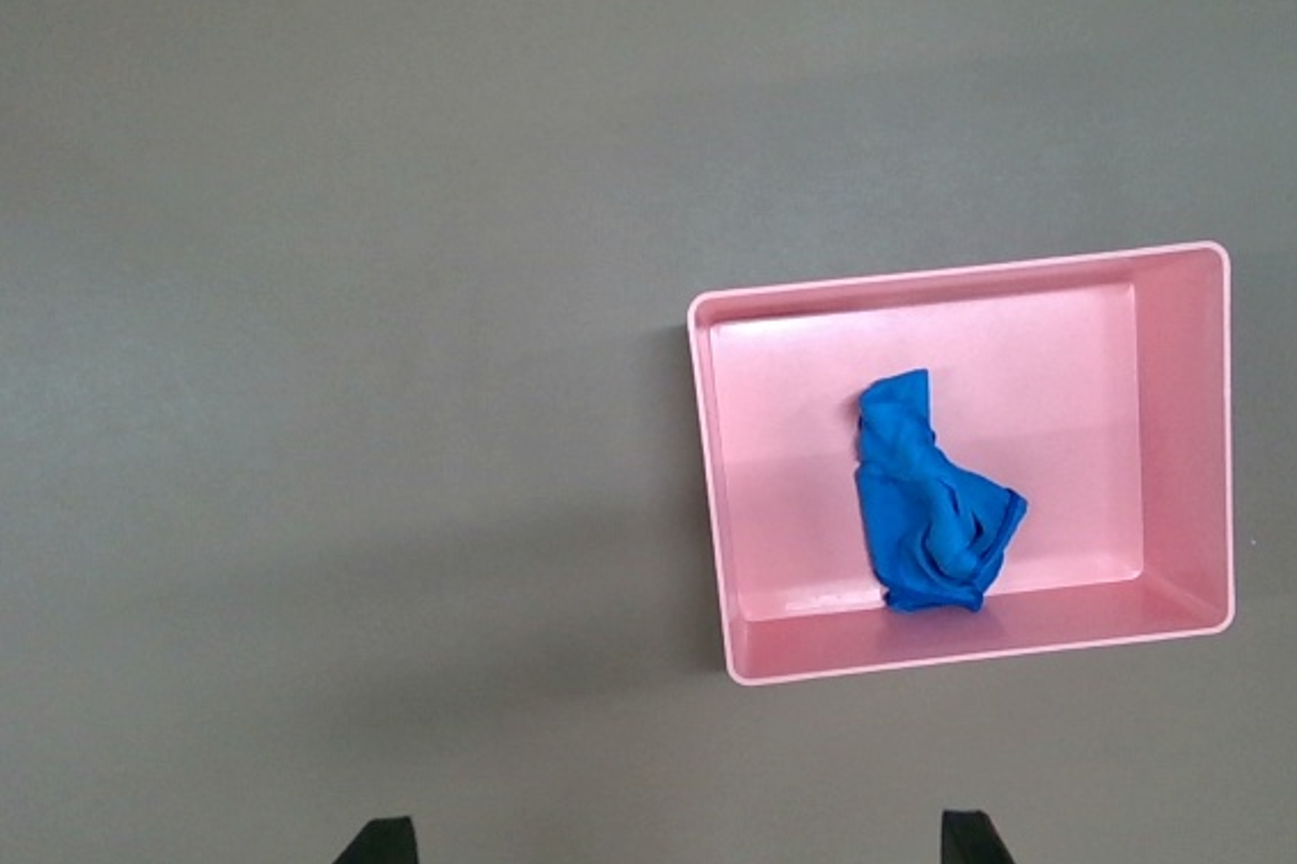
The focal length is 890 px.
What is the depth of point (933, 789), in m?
0.664
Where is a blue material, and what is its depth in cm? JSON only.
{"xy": [940, 521], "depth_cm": 56.3}
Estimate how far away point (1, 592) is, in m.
0.625
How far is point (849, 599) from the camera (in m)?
0.639
